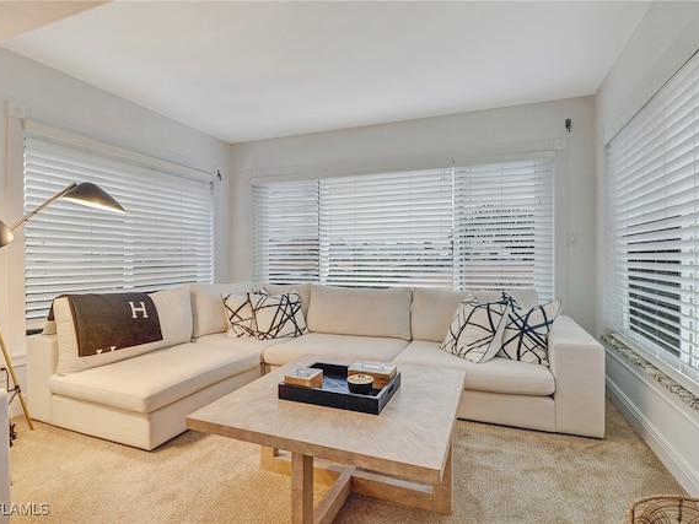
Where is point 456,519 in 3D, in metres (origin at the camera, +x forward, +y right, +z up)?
(1.47, 0.44, -1.06)

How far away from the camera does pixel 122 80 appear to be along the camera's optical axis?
280 cm

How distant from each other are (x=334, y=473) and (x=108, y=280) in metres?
2.50

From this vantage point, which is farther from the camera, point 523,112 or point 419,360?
point 523,112

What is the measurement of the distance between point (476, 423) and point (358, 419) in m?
1.34

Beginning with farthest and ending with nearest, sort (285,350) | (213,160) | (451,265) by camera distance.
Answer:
1. (213,160)
2. (451,265)
3. (285,350)

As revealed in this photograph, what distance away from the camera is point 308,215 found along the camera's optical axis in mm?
4059

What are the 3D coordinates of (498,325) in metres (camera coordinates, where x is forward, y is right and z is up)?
(2.49, 1.04, -0.45)

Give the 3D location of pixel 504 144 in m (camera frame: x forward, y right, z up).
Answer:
(3.21, 1.40, 1.06)

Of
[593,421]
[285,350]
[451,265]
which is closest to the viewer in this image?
[593,421]

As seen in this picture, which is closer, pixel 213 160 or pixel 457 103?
pixel 457 103

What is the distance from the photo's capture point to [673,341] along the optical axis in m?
1.84

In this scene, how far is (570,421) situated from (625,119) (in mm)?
1937

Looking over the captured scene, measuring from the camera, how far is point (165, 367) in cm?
227

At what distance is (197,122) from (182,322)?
80.3 inches

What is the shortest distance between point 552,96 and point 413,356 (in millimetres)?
2469

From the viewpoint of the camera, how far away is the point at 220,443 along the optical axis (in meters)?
2.11

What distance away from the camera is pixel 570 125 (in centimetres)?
303

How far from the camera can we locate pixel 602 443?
2043 millimetres

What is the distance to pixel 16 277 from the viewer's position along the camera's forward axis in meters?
2.45

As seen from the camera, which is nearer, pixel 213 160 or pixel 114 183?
pixel 114 183

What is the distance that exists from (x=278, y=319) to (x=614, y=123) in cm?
295

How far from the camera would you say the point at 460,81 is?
109 inches
